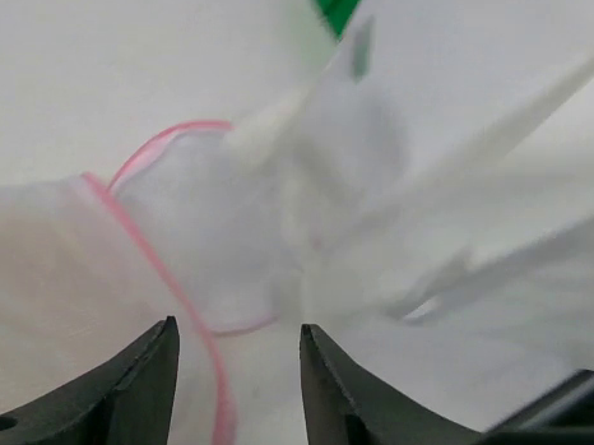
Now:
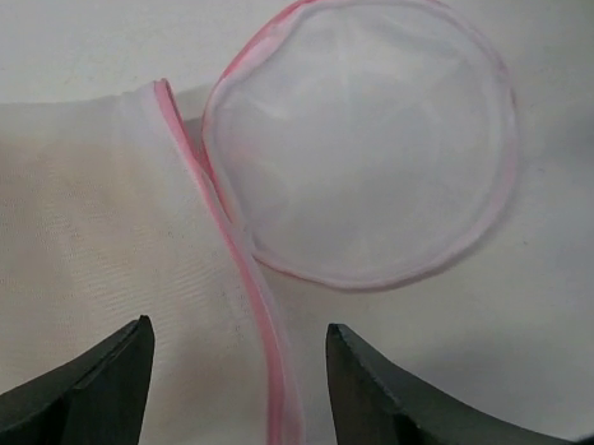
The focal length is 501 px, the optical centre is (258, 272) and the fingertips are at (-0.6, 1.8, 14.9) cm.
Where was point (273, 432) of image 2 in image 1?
[217, 439]
